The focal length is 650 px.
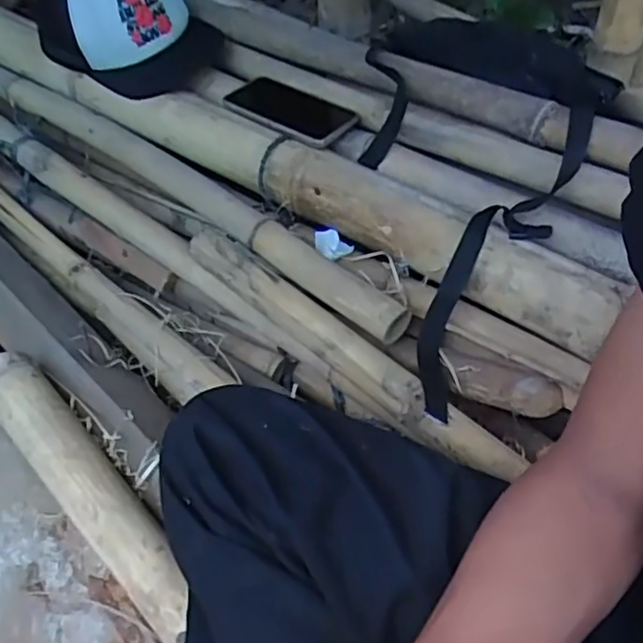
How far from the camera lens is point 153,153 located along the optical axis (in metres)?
0.808

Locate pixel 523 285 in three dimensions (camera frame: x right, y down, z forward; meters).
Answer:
(0.202, -0.036, 0.639)

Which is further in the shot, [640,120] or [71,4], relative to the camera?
[71,4]

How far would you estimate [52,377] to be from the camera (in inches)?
24.64

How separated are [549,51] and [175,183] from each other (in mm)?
453

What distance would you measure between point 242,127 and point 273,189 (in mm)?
91

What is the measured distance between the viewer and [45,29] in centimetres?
91.3

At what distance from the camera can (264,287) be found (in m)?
0.650

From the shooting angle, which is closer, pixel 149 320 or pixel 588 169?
pixel 588 169

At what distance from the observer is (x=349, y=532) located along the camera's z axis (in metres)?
0.423

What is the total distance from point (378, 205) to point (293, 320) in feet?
0.542

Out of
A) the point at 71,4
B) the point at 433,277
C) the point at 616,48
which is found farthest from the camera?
the point at 71,4

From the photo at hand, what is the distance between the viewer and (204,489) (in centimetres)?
43.1

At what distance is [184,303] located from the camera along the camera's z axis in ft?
2.737

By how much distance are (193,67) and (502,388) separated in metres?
0.580

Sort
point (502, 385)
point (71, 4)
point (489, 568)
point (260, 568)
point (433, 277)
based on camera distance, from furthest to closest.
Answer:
point (71, 4) → point (433, 277) → point (502, 385) → point (260, 568) → point (489, 568)

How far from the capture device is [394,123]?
2.394 feet

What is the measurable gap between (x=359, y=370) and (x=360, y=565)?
21.7 centimetres

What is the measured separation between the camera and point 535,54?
711mm

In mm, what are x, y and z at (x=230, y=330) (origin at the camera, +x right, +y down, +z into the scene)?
(-113, 11, 811)

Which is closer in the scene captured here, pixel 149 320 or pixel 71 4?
pixel 149 320

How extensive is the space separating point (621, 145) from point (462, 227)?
6.93 inches

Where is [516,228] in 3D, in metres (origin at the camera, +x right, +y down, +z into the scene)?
(0.203, -0.096, 0.667)
